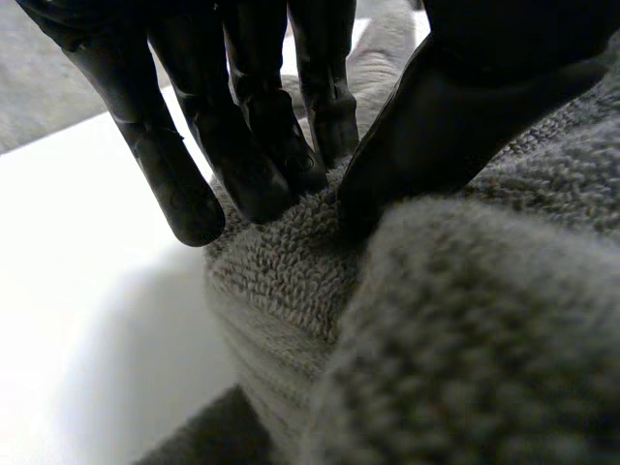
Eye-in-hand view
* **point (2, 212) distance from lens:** 29.4 cm
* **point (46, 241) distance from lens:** 25.0 cm
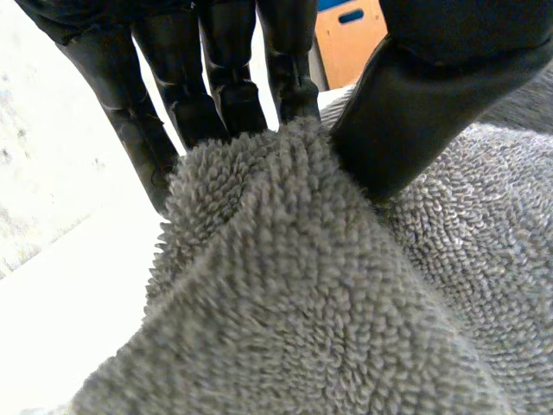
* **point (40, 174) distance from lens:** 53.5 cm
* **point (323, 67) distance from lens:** 134.0 cm
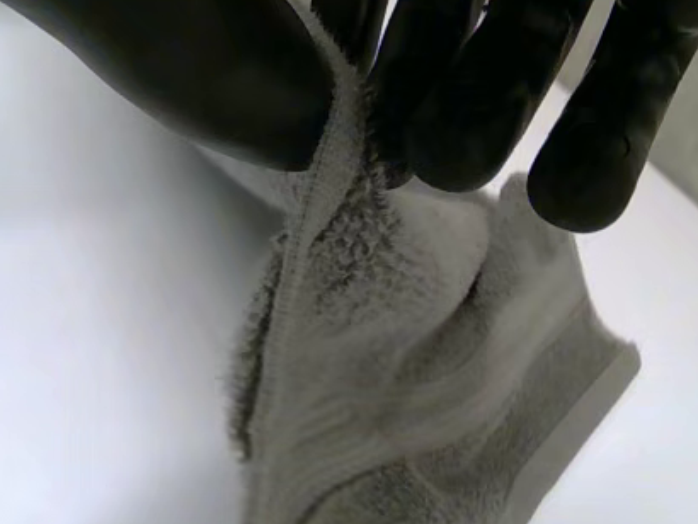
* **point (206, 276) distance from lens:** 34.0 cm
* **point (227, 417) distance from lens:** 29.4 cm
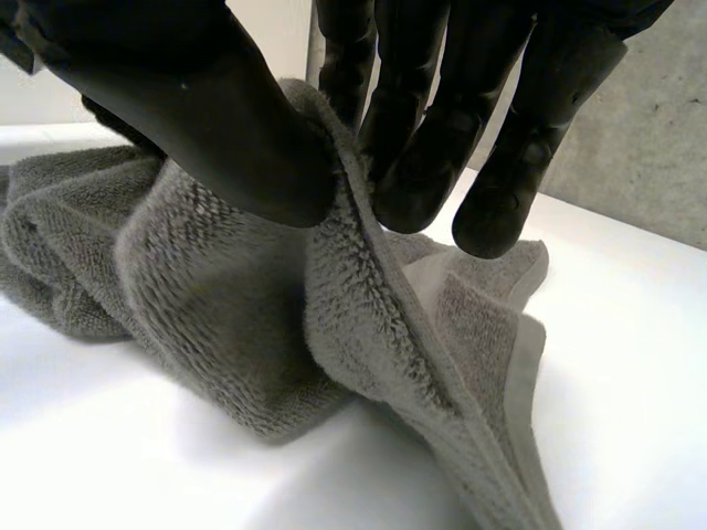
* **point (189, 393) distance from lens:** 22.2 cm
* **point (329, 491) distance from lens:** 18.8 cm
